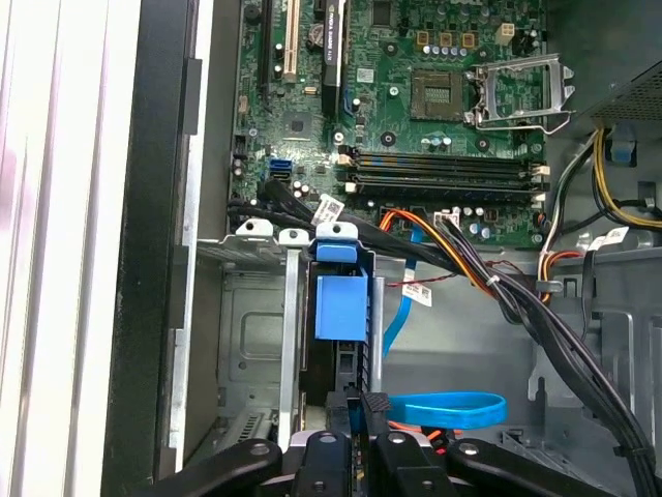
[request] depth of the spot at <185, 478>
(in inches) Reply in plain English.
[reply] Depth: 3.7 inches.
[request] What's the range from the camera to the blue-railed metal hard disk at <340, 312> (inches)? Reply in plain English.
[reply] 6.6 inches or so.
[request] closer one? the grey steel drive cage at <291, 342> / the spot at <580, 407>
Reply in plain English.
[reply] The grey steel drive cage at <291, 342>, it seems.
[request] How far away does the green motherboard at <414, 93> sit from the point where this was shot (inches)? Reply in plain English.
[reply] 12.7 inches.
